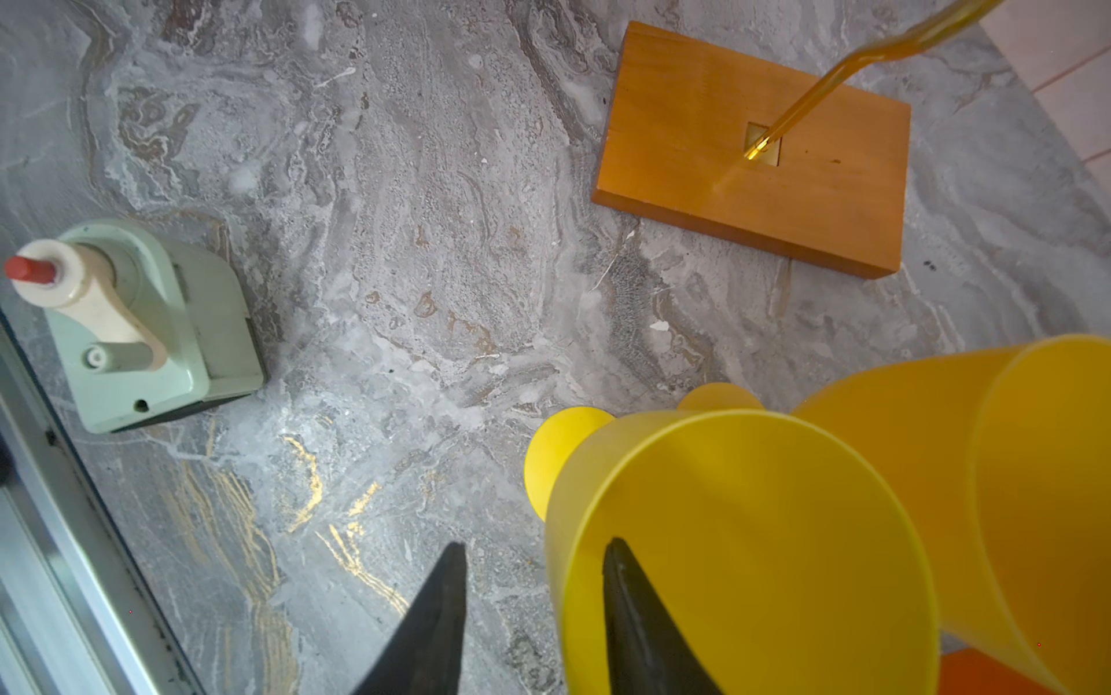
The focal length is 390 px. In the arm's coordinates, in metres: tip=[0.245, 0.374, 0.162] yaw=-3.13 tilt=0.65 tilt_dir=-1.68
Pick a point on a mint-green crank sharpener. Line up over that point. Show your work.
Mint-green crank sharpener: at (150, 325)
Where the gripper would land: (513, 476)
Gap right in the image ≈ -0.164 m
Gap up in the image ≈ 0.068 m
Image right, in the arm's axes = (cos(yaw), sin(yaw)) = (cos(-3.13), sin(-3.13)) = (-1.000, -0.012)
Image up, in the arm's axes = (-sin(yaw), cos(yaw)) = (0.012, -1.000)
Move = gap right · image right + gap up · image up = -0.164 · (-1.000, -0.012) + 0.068 · (0.012, -1.000) = (0.165, -0.066) m
Target = tip + move = (0.245, 0.374) + (0.165, -0.066) = (0.410, 0.308) m
Distance to move = √(0.165² + (-0.066)²) = 0.178 m
Already lined up (within 0.02 m)? 0.178 ≥ 0.02, so no
